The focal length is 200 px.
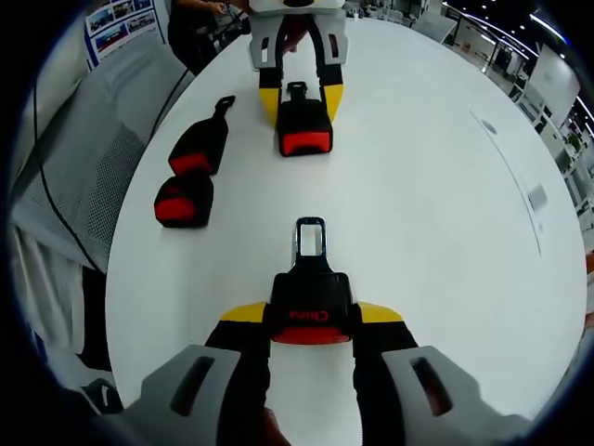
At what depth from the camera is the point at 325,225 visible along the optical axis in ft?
0.504

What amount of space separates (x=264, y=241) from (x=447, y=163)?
23.3cm

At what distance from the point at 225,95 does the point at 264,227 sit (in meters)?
0.255

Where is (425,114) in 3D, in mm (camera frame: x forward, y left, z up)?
(233, -194, 170)

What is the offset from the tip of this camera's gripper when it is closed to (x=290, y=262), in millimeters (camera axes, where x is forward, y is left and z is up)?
(20, 13, 32)

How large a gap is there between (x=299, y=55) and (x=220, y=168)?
1.177ft

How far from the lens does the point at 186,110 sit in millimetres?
252

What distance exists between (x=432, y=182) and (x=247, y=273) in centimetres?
20.1

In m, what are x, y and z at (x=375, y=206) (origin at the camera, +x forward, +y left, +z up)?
(0.164, -0.063, 0.014)

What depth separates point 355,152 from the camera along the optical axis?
7.54 inches

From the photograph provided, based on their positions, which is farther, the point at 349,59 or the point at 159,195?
the point at 349,59

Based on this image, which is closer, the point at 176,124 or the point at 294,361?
the point at 294,361

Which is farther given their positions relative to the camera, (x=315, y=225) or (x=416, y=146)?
(x=416, y=146)

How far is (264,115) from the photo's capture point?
22.4cm

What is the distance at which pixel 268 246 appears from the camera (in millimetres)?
151

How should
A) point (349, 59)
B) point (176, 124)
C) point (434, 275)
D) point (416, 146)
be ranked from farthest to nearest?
point (349, 59) → point (176, 124) → point (416, 146) → point (434, 275)

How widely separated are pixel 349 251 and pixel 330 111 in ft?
0.473

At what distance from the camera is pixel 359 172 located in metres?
0.180

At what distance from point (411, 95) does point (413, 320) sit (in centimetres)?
34.8

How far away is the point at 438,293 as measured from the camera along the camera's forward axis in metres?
0.129

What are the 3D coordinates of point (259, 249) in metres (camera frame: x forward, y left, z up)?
(0.150, 0.034, -0.021)

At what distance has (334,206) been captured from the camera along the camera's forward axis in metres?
0.165

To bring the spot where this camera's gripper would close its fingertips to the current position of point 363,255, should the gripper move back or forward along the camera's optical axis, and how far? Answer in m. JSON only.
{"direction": "forward", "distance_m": 0.021}

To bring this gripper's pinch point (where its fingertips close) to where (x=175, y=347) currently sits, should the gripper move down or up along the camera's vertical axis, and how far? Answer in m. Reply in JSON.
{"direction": "down", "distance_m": 0.042}

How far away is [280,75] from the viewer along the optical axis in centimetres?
15.3

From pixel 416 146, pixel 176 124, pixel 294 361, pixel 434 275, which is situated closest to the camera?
pixel 294 361

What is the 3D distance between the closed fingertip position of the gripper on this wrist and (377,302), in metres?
0.051
